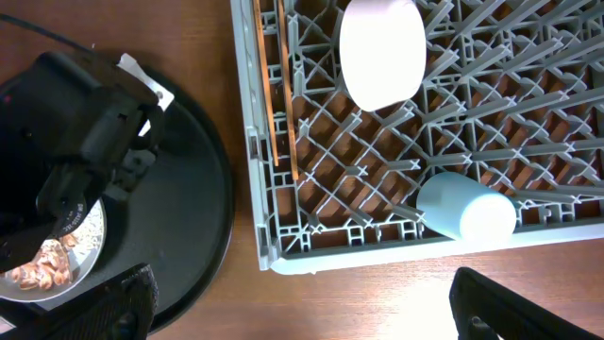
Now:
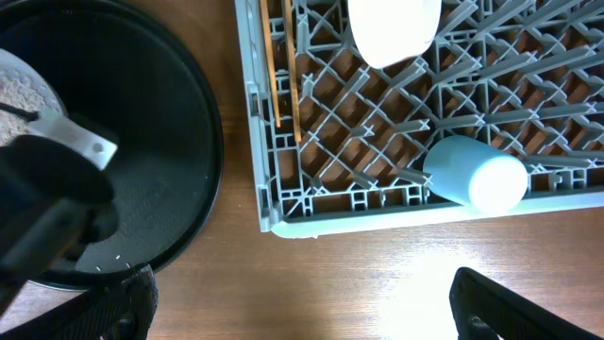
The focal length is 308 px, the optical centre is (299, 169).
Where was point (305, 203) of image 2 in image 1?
[303, 239]
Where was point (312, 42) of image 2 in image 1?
[308, 87]
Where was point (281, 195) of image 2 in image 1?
[279, 231]
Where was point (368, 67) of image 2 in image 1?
[360, 110]
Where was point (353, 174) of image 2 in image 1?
[349, 210]
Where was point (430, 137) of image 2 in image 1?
[422, 174]
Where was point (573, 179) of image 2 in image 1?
[562, 213]
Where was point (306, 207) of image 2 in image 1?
[304, 243]
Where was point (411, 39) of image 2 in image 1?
[398, 84]
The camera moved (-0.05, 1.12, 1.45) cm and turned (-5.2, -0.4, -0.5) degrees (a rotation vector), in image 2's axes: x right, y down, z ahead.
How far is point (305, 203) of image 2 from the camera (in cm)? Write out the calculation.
In image 1: (303, 239)
Lens distortion: small
With the camera's turn undone = (303, 239) rotated by (5.2, 0.4, 0.5) degrees = (305, 210)
Shift in y = 210 - 203 = 7 px, too small to triangulate
Depth by eye ≈ 38.0 cm
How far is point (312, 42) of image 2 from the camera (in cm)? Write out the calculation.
In image 1: (308, 87)
Lens distortion: small
With the camera's turn undone = (308, 87) rotated by (5.2, 0.4, 0.5) degrees = (311, 56)
Shift in y = 56 - 42 = 14 px
Pixels from centre = 56 - 169 = -113 px
Depth = (focal length × move down - pixels from centre × move ahead) / shift = (308 × 1.12 - (-113) × 1.45) / 14 = (344.96 - (-163.85)) / 14 = 508.81 / 14 = 36.3 cm
